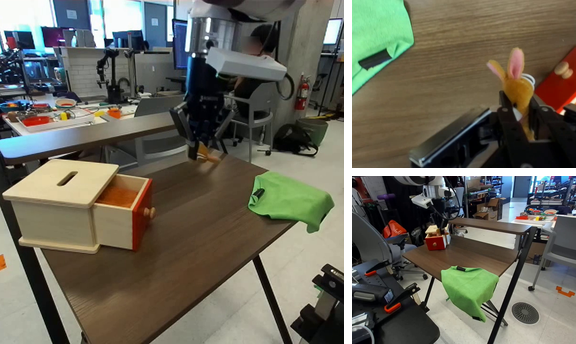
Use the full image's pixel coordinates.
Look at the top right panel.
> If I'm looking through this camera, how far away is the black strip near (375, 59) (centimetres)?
roughly 27.6 centimetres
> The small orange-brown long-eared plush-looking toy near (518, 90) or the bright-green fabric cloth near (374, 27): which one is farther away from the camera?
the bright-green fabric cloth
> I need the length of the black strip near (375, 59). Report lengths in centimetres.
roughly 4.9 centimetres
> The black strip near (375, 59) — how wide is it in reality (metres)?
roughly 0.017 metres
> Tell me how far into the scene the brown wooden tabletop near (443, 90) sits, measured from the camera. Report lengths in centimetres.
roughly 31.8 centimetres
